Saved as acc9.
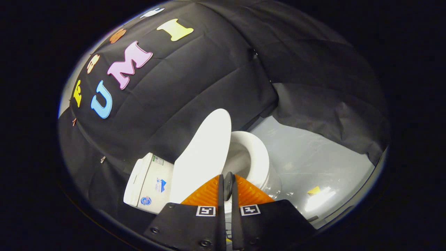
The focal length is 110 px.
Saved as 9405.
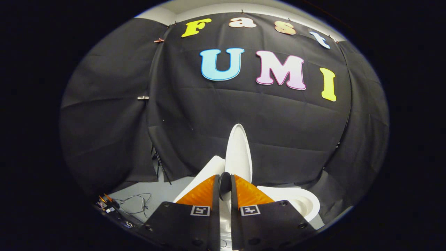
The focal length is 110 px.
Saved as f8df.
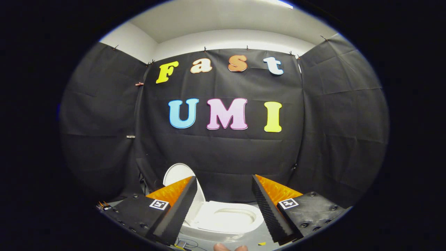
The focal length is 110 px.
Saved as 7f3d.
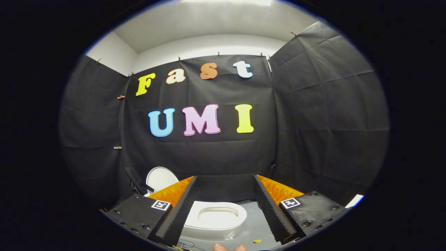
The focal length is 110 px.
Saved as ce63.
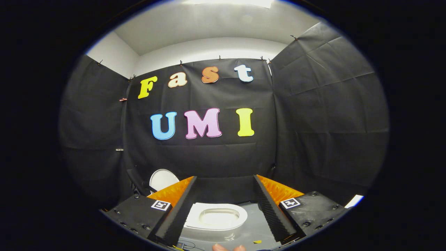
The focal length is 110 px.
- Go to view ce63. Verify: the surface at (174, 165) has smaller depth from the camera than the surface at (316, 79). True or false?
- False
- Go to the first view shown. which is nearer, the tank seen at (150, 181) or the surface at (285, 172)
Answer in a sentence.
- Measured from the camera, the closer of the tank seen at (150, 181) and the surface at (285, 172) is the tank seen at (150, 181).
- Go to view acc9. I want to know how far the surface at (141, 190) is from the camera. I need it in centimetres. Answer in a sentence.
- From where the picture was taken, the surface at (141, 190) is about 29.1 cm away.
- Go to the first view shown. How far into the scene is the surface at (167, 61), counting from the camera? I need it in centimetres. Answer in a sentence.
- The surface at (167, 61) lies at roughly 50.0 cm from the camera.
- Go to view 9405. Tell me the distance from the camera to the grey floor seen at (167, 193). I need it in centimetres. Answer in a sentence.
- The image puts the grey floor seen at (167, 193) at a depth of 72.2 cm.
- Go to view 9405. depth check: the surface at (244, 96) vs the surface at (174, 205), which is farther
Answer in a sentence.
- Between the surface at (244, 96) and the surface at (174, 205), the greater distance from the camera belongs to the surface at (244, 96).
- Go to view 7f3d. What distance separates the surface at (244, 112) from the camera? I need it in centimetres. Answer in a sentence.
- From the look of it, the surface at (244, 112) is 107.0 cm from the camera.
